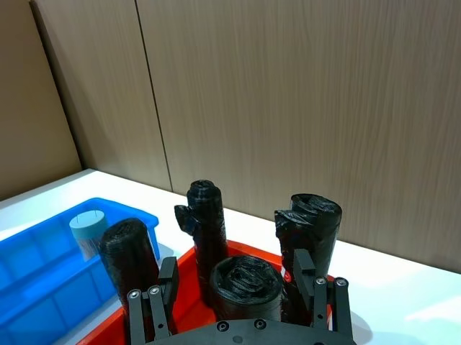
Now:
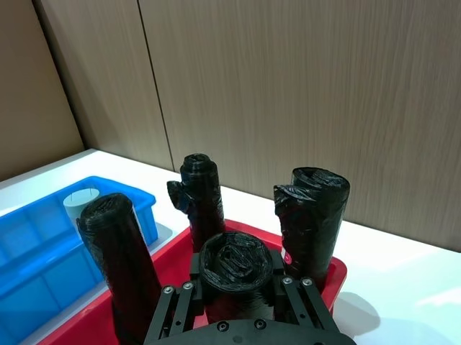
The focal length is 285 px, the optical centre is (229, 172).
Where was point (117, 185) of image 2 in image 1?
[119, 206]
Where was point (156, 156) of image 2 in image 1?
[155, 177]
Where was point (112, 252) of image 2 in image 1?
[129, 273]
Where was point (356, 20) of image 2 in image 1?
[344, 60]
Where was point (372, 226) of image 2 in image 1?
[362, 245]
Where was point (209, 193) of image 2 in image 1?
[213, 217]
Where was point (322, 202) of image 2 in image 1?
[318, 226]
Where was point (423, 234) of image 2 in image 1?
[410, 252]
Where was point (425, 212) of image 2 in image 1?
[410, 231]
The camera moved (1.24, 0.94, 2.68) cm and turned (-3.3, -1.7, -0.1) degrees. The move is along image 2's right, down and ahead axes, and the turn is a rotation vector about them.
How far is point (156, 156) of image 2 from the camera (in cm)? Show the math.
In image 1: (155, 177)
Lens distortion: small
Without the rotation = (155, 177) rotated by (3.3, 1.7, 0.1) degrees = (164, 160)
Disparity in x = 164 - 156 = 8 px, too small to triangulate
Estimated depth ≈ 67.8 cm
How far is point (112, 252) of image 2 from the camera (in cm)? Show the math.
In image 1: (129, 273)
Lens distortion: small
Without the rotation = (129, 273) rotated by (3.3, 1.7, 0.1) degrees = (140, 254)
Disparity in x = 140 - 112 = 28 px
Pixels from centre = 140 - 229 = -89 px
Depth = (focal length * move right - pixels from centre * move ahead) / disparity = (285 * 1.24 - (-89) * 2.68) / 28 = (353.4 - (-238.52)) / 28 = 591.92 / 28 = 21.1 cm
